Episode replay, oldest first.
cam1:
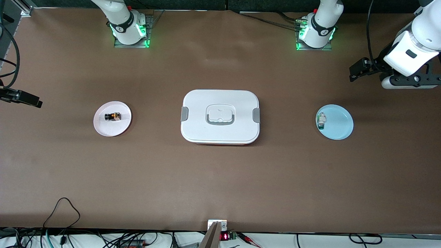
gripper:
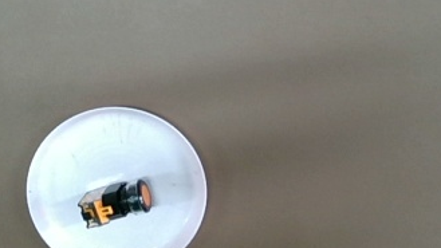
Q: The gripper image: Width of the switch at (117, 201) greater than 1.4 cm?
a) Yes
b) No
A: a) Yes
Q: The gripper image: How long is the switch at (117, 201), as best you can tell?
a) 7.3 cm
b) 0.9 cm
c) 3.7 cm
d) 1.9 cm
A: a) 7.3 cm
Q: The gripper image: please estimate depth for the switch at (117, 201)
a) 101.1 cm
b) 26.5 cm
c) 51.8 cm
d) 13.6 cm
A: c) 51.8 cm
